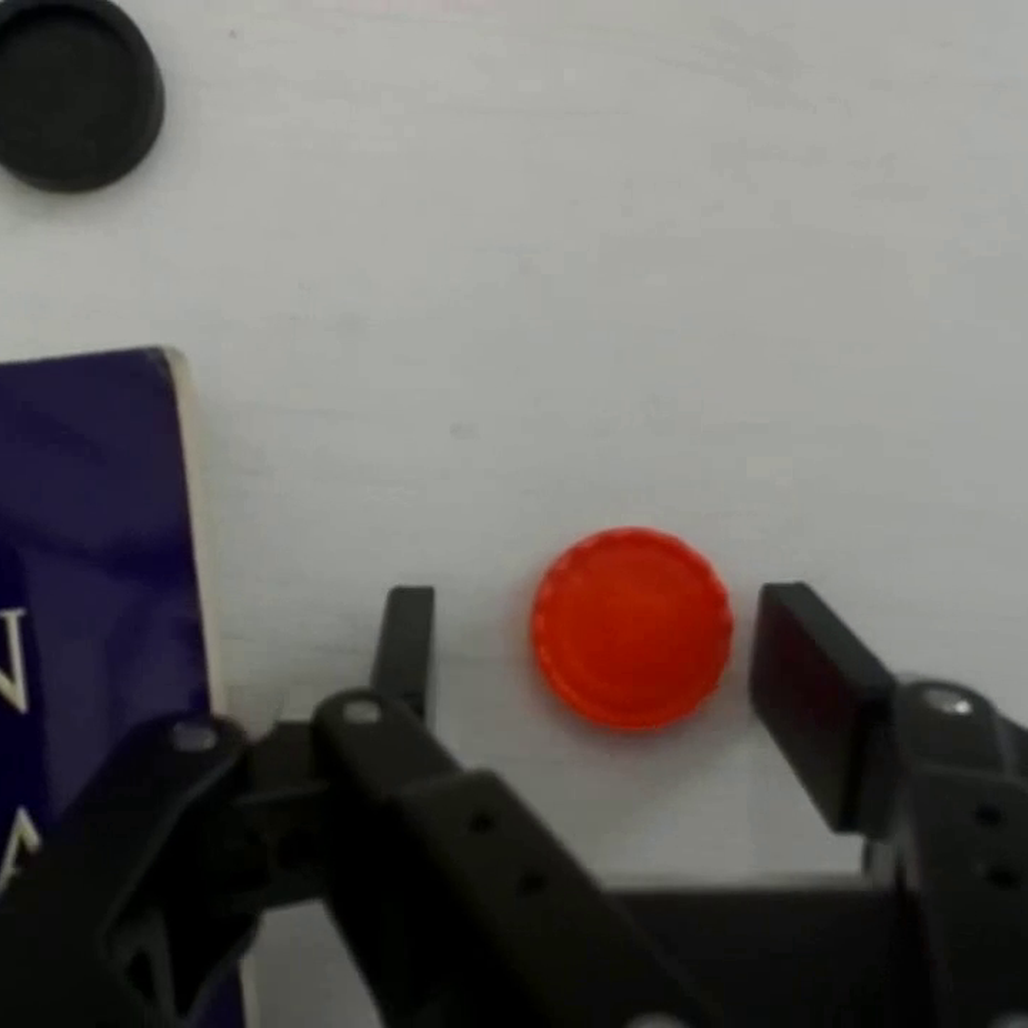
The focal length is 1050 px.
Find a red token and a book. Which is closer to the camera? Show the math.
Red token: pixel (628, 611), depth ≈ 16.6 cm
Book: pixel (7, 466), depth ≈ 14.0 cm
Depths: 14.0 < 16.6
Answer: book
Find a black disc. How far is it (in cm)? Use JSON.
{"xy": [57, 62], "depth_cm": 16.9}
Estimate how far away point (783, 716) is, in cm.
16.0
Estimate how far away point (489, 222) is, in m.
0.173
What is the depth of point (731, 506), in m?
0.171
